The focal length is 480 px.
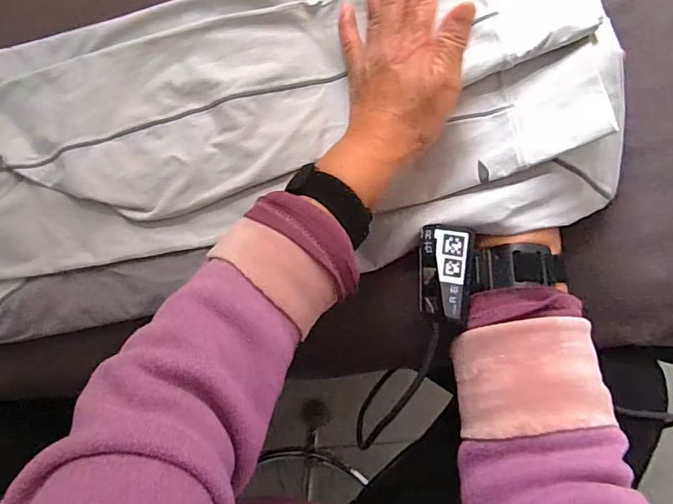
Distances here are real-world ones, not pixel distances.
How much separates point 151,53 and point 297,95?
0.136 meters

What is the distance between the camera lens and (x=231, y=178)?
400 mm

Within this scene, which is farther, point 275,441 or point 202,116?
point 275,441

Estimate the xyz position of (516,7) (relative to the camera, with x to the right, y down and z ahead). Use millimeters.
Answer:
(130, -181, 358)

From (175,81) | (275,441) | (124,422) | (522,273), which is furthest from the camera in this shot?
(275,441)

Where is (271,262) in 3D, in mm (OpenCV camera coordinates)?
(-41, 6, 287)

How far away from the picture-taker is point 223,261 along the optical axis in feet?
0.946

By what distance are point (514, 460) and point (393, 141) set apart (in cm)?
21.3

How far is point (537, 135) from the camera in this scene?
1.132ft

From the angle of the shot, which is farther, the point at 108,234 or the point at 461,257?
the point at 108,234

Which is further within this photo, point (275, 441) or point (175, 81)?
point (275, 441)

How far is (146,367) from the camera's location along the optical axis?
243 millimetres

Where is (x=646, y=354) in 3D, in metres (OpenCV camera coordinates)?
(0.264, 0.086, 0.464)

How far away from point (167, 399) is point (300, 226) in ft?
0.411

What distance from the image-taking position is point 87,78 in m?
0.391

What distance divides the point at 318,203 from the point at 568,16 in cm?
21.8

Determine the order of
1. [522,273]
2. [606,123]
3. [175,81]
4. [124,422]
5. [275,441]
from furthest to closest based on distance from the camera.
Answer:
[275,441]
[175,81]
[522,273]
[606,123]
[124,422]

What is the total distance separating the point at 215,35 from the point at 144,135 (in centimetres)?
10.8

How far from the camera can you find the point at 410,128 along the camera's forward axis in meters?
0.331

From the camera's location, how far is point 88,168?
1.285ft

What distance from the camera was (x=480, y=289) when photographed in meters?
0.360

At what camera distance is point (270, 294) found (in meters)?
0.283

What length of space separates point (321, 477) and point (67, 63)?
0.727 m
